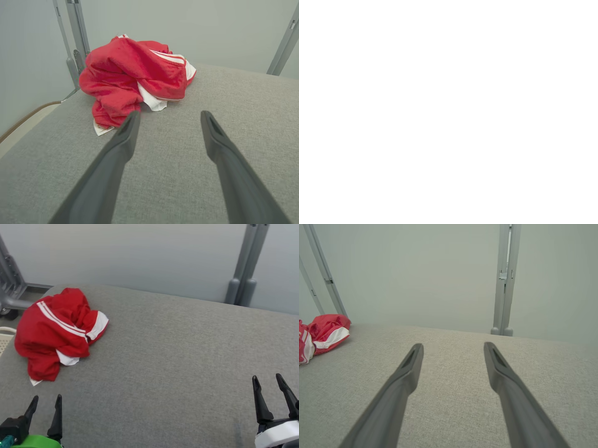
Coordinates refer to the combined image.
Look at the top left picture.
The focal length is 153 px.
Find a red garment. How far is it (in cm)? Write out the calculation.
Position in the image: (132, 75)
Edge pixels: (118, 36), (147, 104)
Apparent size = sqrt((147 - 118)^2 + (104 - 36)^2) = 74 px
Real size ≈ 12.2 cm
Distance = focal length * real size / apparent size = 153 * 12.2 / 74 = 25.2 cm
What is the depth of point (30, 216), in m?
0.148
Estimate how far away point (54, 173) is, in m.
0.182
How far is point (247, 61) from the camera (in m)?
0.745
